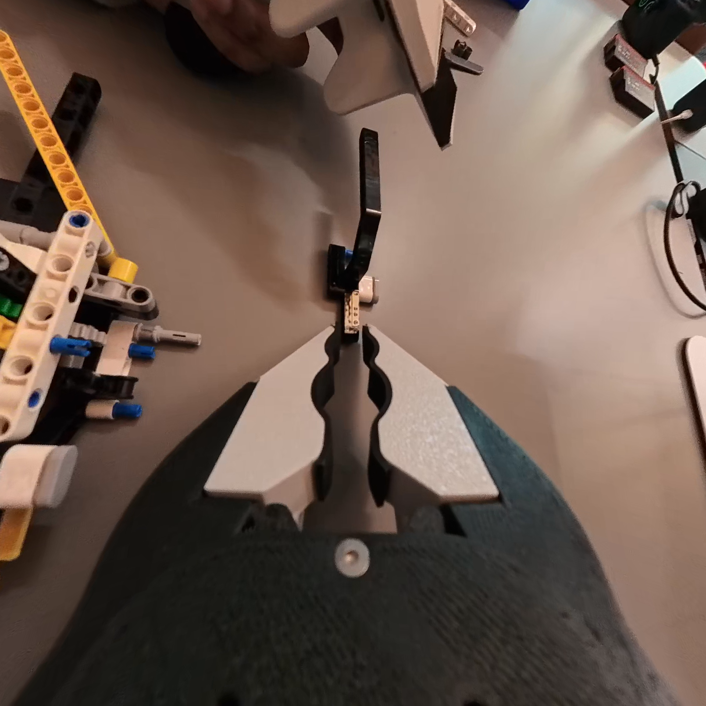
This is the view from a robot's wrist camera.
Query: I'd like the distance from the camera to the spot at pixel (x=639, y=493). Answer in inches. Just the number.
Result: 7.7
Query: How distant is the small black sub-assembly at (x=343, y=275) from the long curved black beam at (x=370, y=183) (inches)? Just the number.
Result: 1.7
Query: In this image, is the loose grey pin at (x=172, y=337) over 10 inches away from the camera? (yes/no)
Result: no
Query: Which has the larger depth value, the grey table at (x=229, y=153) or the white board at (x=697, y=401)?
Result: white board
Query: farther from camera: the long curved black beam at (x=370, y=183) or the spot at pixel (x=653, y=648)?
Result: spot at pixel (x=653, y=648)
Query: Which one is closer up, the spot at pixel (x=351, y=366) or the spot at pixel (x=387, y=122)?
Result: spot at pixel (x=351, y=366)
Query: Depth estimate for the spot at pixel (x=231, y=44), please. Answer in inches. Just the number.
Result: 6.1
